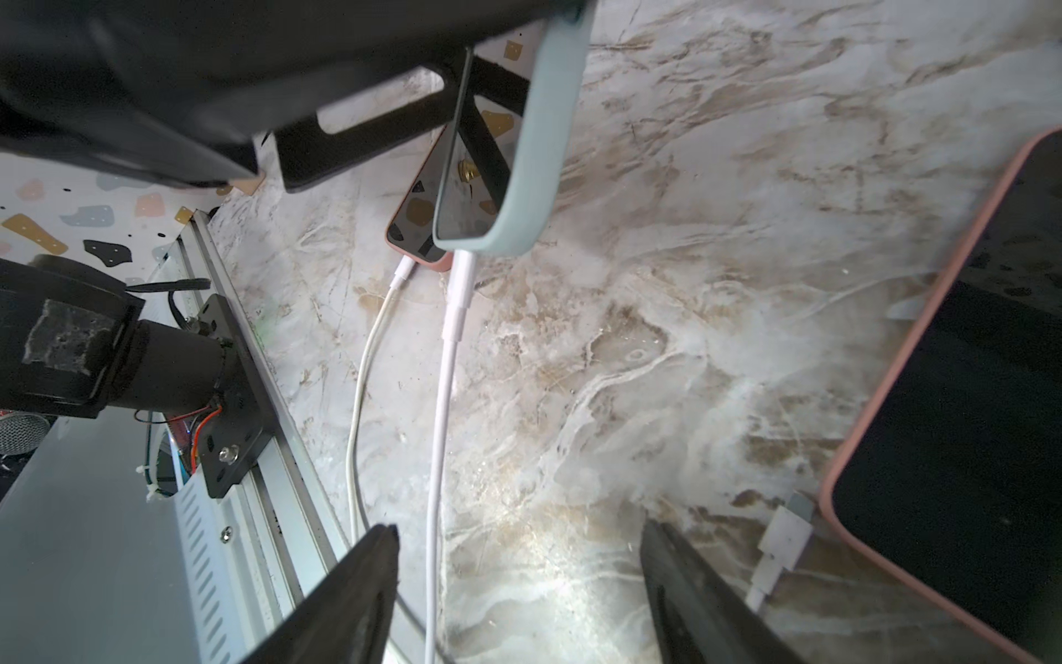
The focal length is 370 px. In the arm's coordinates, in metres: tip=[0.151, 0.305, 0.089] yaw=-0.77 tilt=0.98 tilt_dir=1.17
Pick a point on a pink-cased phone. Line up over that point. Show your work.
Pink-cased phone: at (946, 280)
Spot straight below the gripper: (609, 530)
Error right in the image ≈ 0.123 m
Error up in the image ≈ 0.073 m
Image right, in the arm's axes = (cos(yaw), sin(yaw)) = (cos(-0.77), sin(-0.77)) = (0.718, -0.696)
Image up, in the arm's axes = (-sin(yaw), cos(yaw)) = (0.696, 0.718)
Move = error right × image right + error up × image up = 0.123 × (0.718, -0.696) + 0.073 × (0.696, 0.718) = (0.139, -0.033) m
Target = tip + move = (0.151, 0.305) + (0.139, -0.033) = (0.290, 0.272) m
Distance to move = √(0.139² + (-0.033)²) = 0.143 m
Lined up to begin with (within 0.02 m)? 0.143 ≥ 0.02, so no
